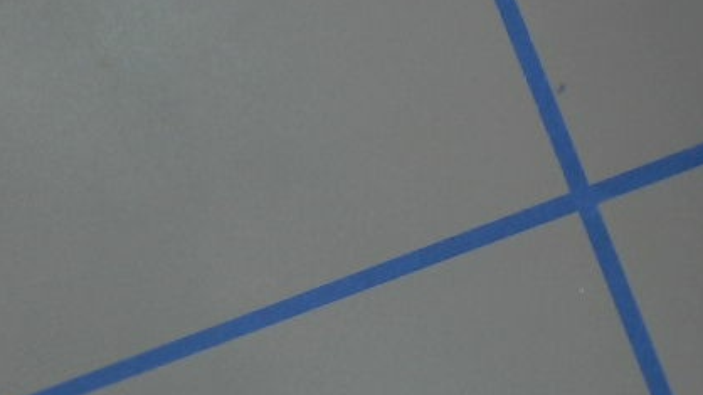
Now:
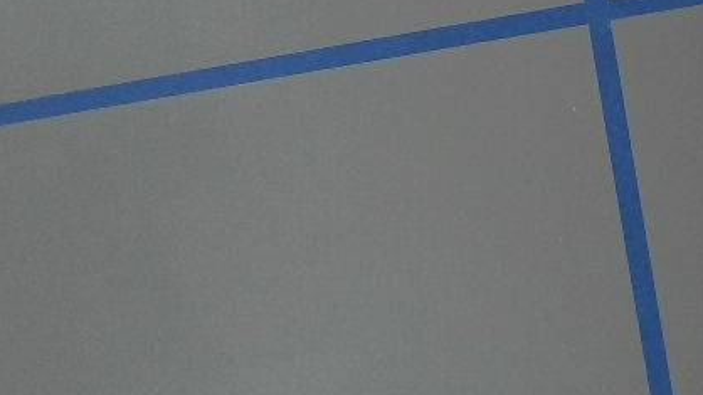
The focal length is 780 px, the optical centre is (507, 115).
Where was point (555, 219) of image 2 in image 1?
[586, 394]
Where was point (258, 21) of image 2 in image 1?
[283, 264]
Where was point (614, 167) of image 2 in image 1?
[629, 336]
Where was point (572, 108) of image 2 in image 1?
[580, 290]
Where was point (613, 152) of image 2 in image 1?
[625, 323]
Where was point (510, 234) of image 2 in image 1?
out of view
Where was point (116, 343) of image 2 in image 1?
out of view
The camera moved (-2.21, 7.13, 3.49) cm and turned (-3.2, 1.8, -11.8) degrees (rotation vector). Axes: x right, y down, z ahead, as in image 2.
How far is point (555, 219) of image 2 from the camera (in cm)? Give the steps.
In image 1: (586, 394)
Lens distortion: small
Corrected for the turn = (586, 394) rotated by (3.2, -1.8, 11.8) degrees = (507, 353)
Parallax in y = 353 − 219 = 134 px
Pixels from centre = 353 − 115 = 238 px
Depth = (focal length × move down − pixels from centre × move ahead) ÷ parallax = (780 × 7.13 − 238 × 3.49) ÷ 134 = (5561.4 − 830.62) ÷ 134 = 4730.78 ÷ 134 = 35.3 cm
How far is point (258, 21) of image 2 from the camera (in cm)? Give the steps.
In image 1: (283, 264)
Lens distortion: small
Corrected for the turn = (283, 264) rotated by (3.2, -1.8, 11.8) degrees = (237, 169)
Parallax in y = 169 − 21 = 148 px
Pixels from centre = 169 − 115 = 54 px
Depth = (focal length × move down − pixels from centre × move ahead) ÷ parallax = (780 × 7.13 − 54 × 3.49) ÷ 148 = (5561.4 − 188.46) ÷ 148 = 5372.94 ÷ 148 = 36.3 cm
